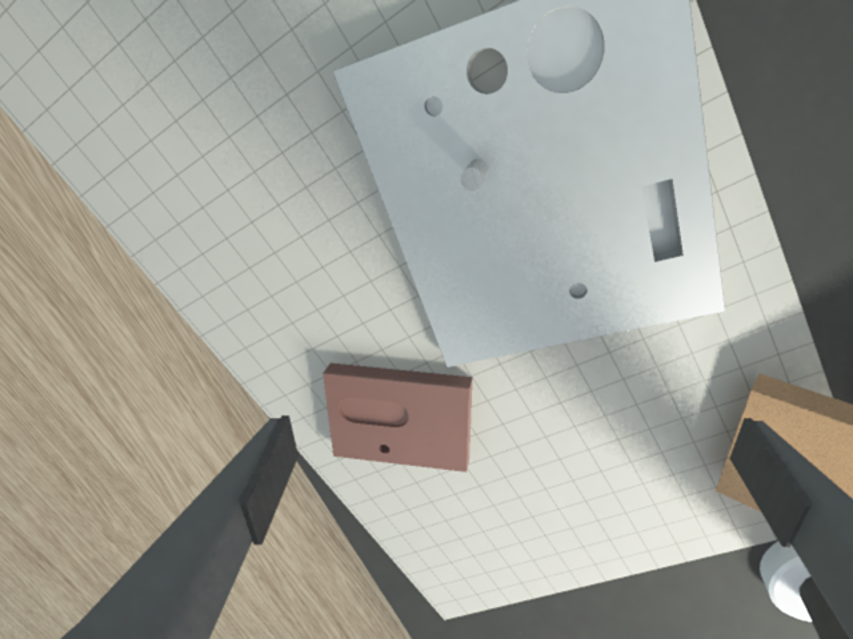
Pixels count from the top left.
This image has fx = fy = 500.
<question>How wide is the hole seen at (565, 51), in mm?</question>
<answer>Around 40 mm.</answer>
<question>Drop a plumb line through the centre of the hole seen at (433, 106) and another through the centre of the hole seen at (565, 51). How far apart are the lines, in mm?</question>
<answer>Around 76 mm.</answer>
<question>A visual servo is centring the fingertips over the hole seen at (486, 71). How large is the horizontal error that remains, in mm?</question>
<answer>Around 77 mm.</answer>
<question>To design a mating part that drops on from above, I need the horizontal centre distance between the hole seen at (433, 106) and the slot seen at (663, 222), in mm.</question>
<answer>Around 149 mm.</answer>
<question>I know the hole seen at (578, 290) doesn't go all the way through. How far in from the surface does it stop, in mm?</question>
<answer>Around 5 mm.</answer>
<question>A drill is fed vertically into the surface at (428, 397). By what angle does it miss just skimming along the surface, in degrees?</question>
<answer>Around 90 degrees.</answer>
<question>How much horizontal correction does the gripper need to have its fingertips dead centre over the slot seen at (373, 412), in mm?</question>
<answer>Around 203 mm.</answer>
